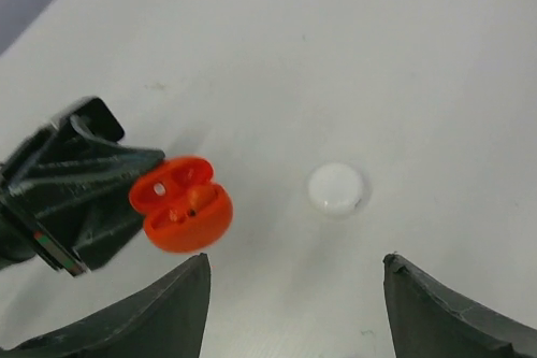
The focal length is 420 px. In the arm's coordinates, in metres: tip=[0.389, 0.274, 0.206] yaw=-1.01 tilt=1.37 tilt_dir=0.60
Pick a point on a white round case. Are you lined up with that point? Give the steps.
White round case: at (336, 187)
Where the gripper would land if lowered straight down: (351, 351)
Error right in the image ≈ -0.002 m
Error up in the image ≈ 0.129 m
Image right, in the arm's axes = (cos(yaw), sin(yaw)) = (cos(-1.01), sin(-1.01)) = (0.532, -0.847)
Image up, in the arm's axes = (-sin(yaw), cos(yaw)) = (0.847, 0.532)
Move = error right × image right + error up × image up = -0.002 × (0.532, -0.847) + 0.129 × (0.847, 0.532) = (0.108, 0.070) m
Goal = tip + move = (0.389, 0.274) + (0.108, 0.070) = (0.497, 0.344) m
Length of the move = √(0.108² + 0.070²) = 0.129 m
Lined up (within 0.02 m)? 0.129 ≥ 0.02, so no
